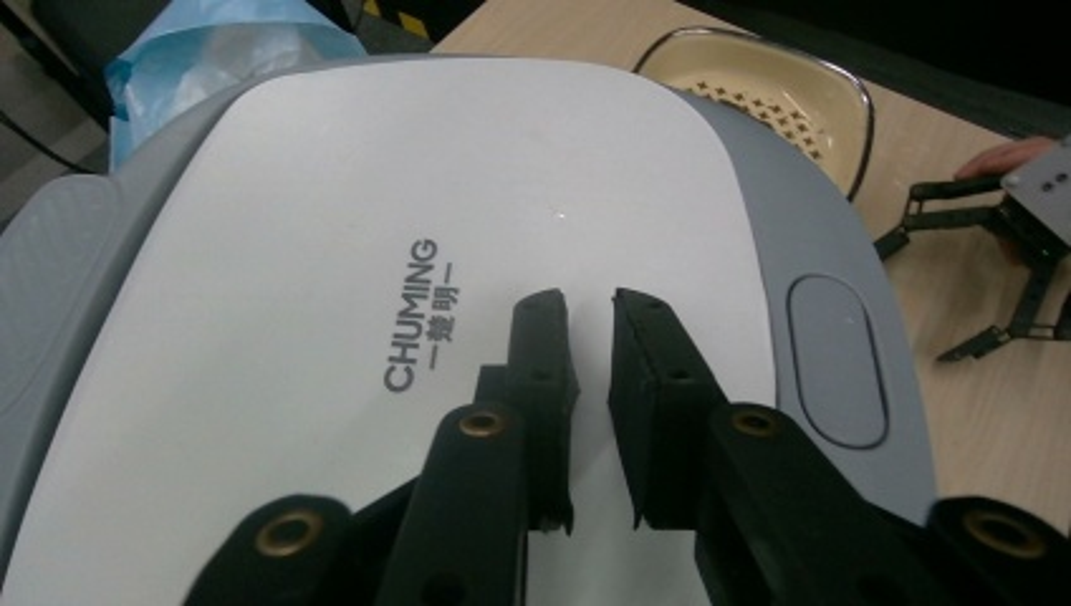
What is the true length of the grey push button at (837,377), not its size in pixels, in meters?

0.040 meters

